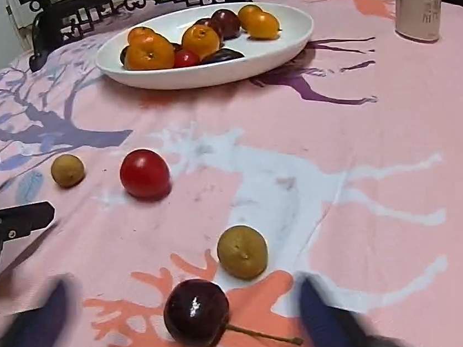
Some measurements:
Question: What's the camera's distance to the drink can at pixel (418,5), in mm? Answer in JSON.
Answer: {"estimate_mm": 301}

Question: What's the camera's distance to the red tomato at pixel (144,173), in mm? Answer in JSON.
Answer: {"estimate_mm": 210}

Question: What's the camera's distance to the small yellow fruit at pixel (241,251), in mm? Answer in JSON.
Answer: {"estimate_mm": 156}

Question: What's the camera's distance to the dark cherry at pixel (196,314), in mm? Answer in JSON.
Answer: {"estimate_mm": 133}

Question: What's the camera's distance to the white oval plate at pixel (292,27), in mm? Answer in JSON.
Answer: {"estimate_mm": 362}

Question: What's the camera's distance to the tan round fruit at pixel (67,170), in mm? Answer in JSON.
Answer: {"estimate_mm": 244}

